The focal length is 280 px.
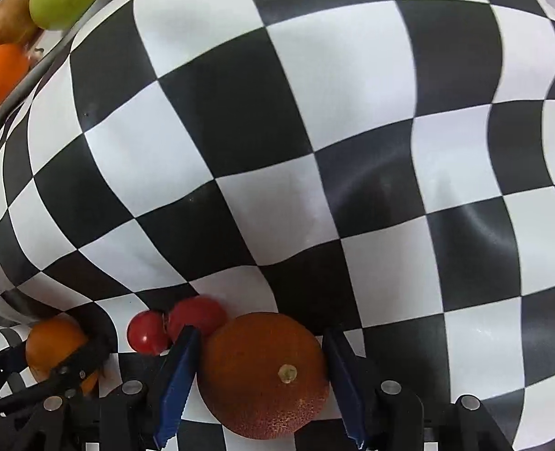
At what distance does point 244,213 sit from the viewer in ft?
0.323

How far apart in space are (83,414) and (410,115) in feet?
0.434

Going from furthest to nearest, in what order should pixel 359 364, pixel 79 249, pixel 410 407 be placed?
1. pixel 79 249
2. pixel 359 364
3. pixel 410 407

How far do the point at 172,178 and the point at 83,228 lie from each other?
0.168 ft

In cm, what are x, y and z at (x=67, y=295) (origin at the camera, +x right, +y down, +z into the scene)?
(-12.2, 3.7, 12.8)

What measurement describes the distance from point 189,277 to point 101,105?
0.267 feet

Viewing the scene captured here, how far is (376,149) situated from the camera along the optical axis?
0.084 meters

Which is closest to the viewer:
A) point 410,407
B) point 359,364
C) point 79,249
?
point 410,407

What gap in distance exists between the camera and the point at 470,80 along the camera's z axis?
0.063 m

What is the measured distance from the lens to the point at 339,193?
9.1 cm

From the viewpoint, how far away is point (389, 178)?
8.9cm

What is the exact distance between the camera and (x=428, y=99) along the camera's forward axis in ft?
0.239

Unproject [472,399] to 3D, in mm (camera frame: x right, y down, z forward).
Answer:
(60, 49, 57)

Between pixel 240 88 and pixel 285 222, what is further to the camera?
pixel 285 222

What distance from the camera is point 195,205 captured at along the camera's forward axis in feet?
0.318

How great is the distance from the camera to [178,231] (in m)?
0.105

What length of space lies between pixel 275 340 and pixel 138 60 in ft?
0.327

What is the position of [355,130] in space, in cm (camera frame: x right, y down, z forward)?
(2.3, -2.9, 7.9)

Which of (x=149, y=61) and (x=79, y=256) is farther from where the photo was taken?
(x=79, y=256)

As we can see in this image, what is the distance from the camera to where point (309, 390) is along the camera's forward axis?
8.5cm

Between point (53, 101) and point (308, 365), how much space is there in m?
0.138

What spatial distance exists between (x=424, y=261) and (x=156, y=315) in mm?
127

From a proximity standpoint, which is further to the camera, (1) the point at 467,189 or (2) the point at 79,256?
(2) the point at 79,256
